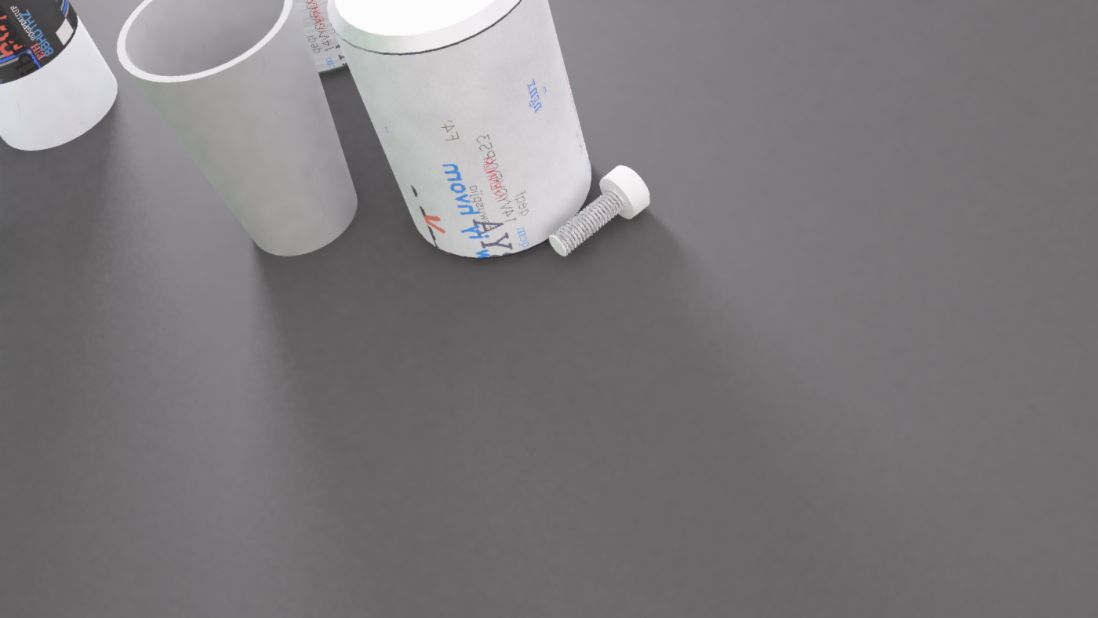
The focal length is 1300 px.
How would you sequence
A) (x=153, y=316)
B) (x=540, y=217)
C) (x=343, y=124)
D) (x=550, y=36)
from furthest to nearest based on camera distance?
(x=343, y=124) → (x=153, y=316) → (x=540, y=217) → (x=550, y=36)

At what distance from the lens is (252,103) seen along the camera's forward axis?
0.46 m

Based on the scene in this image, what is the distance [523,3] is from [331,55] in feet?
0.60

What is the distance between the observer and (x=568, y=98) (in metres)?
0.48

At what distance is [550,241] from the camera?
0.49 m

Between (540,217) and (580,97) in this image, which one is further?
(580,97)

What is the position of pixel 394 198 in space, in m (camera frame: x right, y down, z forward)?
(-0.064, -0.045, 0.538)

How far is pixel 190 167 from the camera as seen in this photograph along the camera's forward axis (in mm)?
579

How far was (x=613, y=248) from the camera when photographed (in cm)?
49.4

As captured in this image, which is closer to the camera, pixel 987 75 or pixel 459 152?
pixel 459 152

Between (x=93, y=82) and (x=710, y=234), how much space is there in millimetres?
308

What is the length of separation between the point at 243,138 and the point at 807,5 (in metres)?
0.25

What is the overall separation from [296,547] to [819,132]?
0.25 metres

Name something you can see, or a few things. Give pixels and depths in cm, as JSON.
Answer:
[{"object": "cup", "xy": [247, 113], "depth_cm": 46.3}]

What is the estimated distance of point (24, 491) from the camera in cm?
47.9

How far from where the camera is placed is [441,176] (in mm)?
467

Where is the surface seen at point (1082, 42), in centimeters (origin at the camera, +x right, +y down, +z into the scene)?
(20.9, -10.5, 51.1)

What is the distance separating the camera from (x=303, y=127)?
484mm
